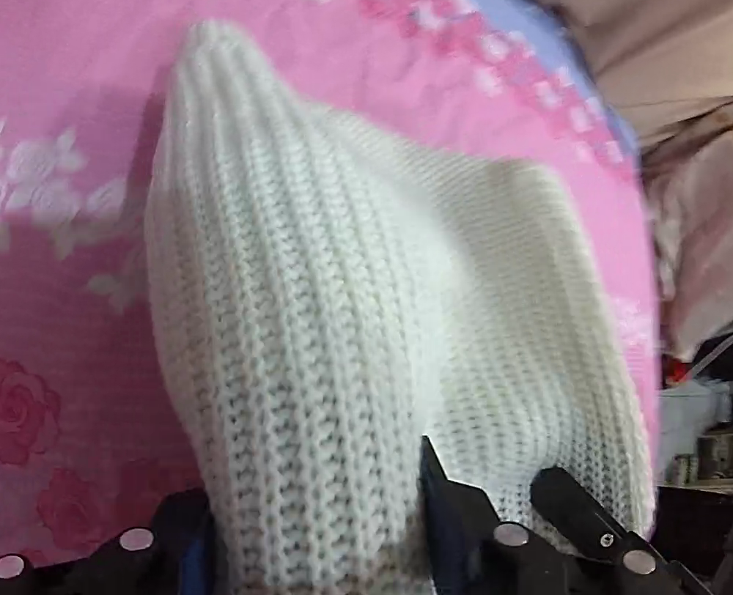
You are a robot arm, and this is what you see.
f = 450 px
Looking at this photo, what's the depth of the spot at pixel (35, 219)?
14.3 cm

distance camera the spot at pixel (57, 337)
14.2 cm

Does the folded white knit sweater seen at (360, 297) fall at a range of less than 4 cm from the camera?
nope

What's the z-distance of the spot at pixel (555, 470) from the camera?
15.3 cm

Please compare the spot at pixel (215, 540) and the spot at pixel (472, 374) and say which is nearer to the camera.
the spot at pixel (215, 540)

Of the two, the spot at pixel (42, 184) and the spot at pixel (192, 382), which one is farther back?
the spot at pixel (42, 184)

